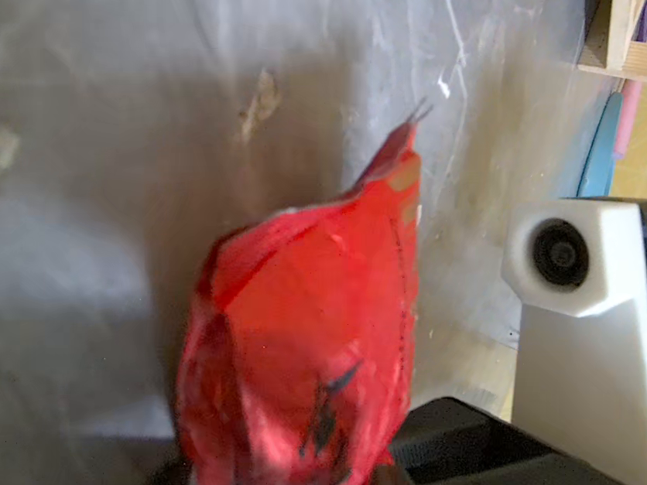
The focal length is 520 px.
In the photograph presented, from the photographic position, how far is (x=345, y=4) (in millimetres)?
95

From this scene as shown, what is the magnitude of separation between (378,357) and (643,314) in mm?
106

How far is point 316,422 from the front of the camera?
92mm

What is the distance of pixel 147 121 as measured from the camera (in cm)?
6.5

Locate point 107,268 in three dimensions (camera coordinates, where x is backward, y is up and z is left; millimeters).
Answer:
(-68, -3, 29)

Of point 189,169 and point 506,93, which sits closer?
point 189,169

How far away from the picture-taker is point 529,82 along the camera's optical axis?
0.812 ft

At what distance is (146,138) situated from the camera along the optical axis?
0.215ft

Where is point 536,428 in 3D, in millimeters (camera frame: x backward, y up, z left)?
(-188, -58, -70)

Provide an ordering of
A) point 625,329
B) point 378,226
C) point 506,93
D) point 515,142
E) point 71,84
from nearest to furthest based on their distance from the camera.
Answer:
1. point 71,84
2. point 378,226
3. point 625,329
4. point 506,93
5. point 515,142

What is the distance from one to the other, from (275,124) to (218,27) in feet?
0.073

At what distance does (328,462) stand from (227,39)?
70 mm

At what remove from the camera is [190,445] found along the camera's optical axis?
0.296ft

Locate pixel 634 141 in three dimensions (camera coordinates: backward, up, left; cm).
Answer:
(-77.1, 13.7, -43.1)

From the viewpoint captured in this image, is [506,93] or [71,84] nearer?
[71,84]

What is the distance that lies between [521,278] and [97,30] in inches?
6.16

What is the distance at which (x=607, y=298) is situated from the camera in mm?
161

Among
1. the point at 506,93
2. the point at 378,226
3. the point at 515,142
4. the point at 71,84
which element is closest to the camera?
the point at 71,84

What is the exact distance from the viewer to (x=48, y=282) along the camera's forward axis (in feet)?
0.198

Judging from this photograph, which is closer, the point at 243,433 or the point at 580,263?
the point at 243,433

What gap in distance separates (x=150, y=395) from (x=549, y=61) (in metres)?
0.259

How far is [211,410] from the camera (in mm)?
86
